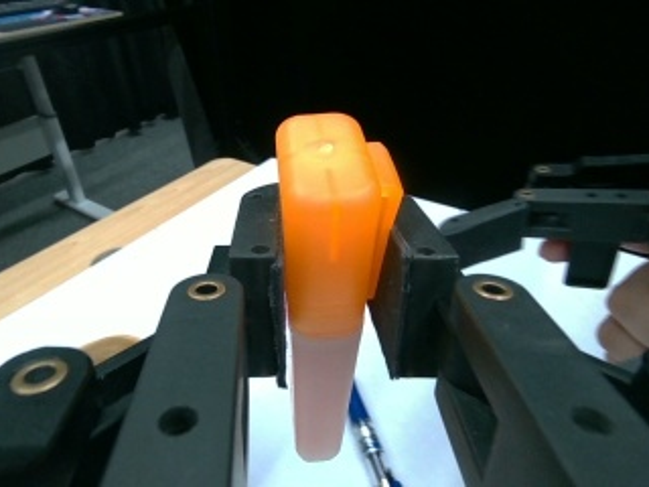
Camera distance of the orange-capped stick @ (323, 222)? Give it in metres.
about 0.083 m
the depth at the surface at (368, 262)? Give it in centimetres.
about 9.2 cm
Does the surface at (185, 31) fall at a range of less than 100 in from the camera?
yes
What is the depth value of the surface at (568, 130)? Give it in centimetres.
about 78.3 cm
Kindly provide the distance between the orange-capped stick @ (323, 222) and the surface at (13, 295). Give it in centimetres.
about 42.6 cm
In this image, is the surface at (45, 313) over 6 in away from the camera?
yes
